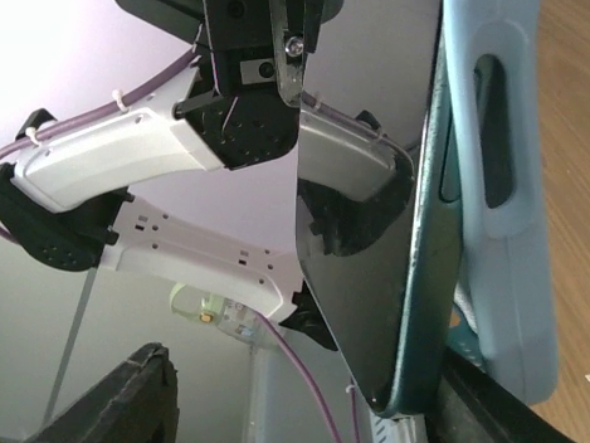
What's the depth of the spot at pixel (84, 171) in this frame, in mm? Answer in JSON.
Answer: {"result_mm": 371}
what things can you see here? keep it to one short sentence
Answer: there's a phone, a light blue case, a white and black robot arm, some purple cables and a wooden surface.
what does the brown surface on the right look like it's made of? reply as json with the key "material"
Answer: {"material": "wood"}
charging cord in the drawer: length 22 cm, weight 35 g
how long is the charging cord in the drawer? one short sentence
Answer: the charging cord is 22 cm long.
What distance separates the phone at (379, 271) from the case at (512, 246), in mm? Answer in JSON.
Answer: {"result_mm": 21}
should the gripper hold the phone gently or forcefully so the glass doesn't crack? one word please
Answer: gently
